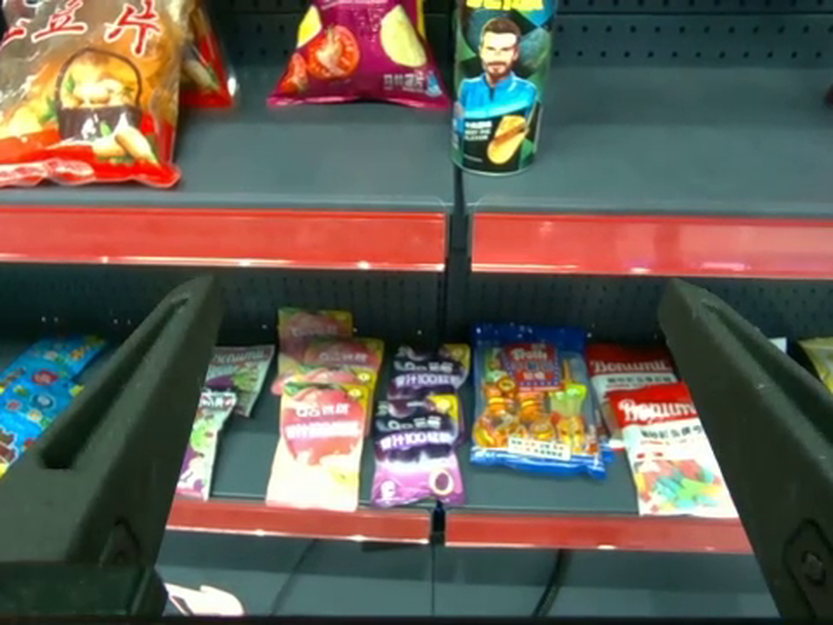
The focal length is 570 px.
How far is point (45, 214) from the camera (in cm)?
40.7
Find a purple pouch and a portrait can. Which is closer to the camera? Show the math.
Purple pouch: pixel (415, 431), depth ~ 73.1 cm
Portrait can: pixel (504, 26), depth ~ 36.3 cm
Depths: 36.3 < 73.1
Closer to the camera: portrait can
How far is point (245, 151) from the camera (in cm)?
46.1
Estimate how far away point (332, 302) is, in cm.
85.2
